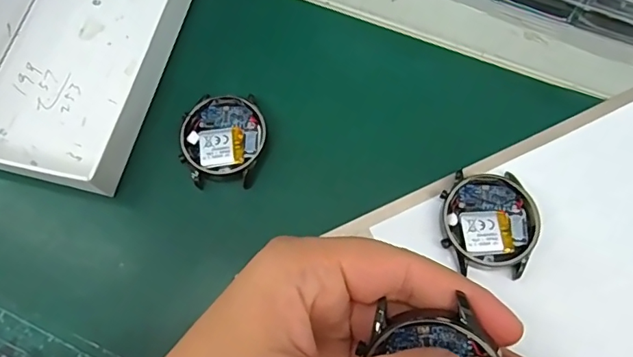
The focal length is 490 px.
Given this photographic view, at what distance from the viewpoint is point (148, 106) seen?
0.888 feet

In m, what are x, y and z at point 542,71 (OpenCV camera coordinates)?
(0.125, -0.059, 0.272)

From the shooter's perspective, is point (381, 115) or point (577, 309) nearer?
point (577, 309)

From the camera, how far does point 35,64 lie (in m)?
0.28

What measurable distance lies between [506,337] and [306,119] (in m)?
0.18

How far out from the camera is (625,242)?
243mm

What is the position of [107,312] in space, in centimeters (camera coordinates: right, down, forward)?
(-10.3, 6.5, 24.2)

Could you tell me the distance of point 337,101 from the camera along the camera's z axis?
297 millimetres

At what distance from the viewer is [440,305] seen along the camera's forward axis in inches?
6.19

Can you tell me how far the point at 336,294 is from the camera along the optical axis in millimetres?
157

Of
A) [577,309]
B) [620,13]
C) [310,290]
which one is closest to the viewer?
[310,290]

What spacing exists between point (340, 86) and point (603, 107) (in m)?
0.14

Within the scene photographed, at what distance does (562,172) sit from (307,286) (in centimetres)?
16.8

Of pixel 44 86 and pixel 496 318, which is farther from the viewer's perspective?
pixel 44 86

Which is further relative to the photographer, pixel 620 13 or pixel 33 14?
pixel 33 14

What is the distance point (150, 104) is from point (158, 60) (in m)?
0.02

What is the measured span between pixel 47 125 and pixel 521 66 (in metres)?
0.26

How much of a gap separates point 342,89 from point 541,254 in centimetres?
14.2

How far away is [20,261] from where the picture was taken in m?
0.25

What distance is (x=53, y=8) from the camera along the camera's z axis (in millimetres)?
298

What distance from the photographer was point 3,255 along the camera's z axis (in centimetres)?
25.0

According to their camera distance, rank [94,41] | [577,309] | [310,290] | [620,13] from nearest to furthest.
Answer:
[310,290]
[577,309]
[620,13]
[94,41]

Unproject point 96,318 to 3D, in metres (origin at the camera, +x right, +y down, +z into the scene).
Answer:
(-0.107, 0.068, 0.239)
